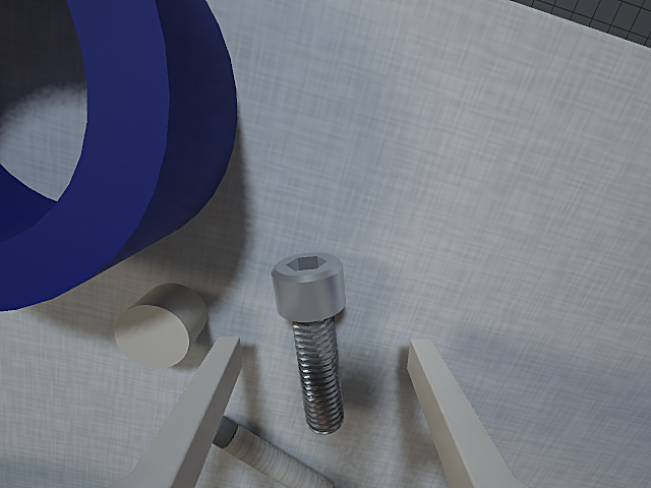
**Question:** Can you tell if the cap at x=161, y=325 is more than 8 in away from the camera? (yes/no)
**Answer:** No

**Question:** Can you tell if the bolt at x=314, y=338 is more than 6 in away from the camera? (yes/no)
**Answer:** No

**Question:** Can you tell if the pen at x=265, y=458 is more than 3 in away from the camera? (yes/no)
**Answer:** Yes

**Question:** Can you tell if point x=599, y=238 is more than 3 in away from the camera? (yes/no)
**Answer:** Yes

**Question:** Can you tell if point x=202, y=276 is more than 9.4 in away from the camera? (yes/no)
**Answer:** No

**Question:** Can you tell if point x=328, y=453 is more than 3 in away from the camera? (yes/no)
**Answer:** Yes

